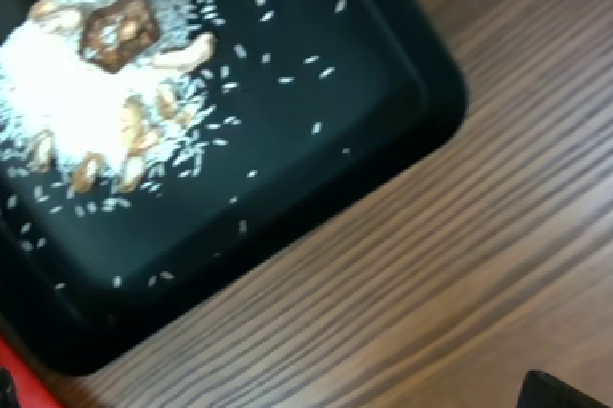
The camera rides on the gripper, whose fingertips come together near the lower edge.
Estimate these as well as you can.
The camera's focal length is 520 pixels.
Fingertips to the black tray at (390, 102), what's the distance?
1) 4.9 inches 2) 14.5 inches 3) 25.0 inches 4) 8.4 inches
Answer: 4)
